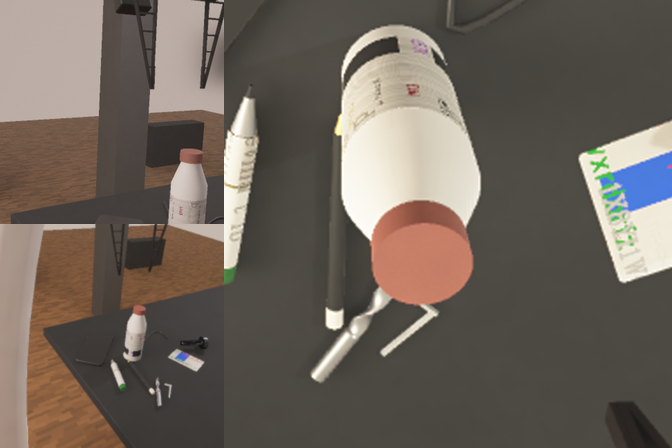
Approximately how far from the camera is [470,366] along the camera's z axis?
46.0cm

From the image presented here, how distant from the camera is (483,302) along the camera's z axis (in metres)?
0.43

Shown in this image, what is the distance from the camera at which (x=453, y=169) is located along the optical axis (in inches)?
9.91

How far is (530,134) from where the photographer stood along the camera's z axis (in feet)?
1.25

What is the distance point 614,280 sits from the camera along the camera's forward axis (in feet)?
1.43

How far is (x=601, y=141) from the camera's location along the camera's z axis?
38.7cm

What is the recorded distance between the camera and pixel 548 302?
44.0 cm
